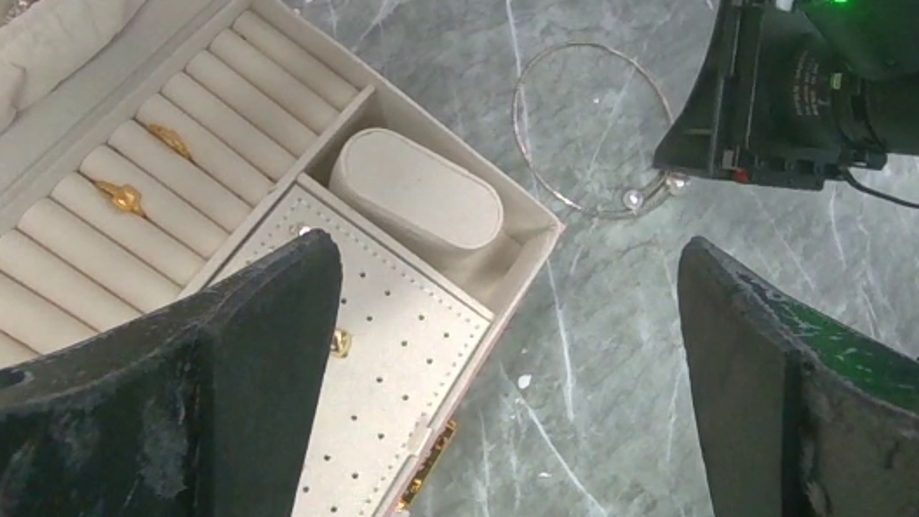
> Is the gripper more to the left than the box at column 65, row 157 is?
A. Yes
B. No
B
> How far forward is the box at column 65, row 157, measured from the fingertips along where the gripper points?
A. 8.6 centimeters
B. 5.3 centimeters
A
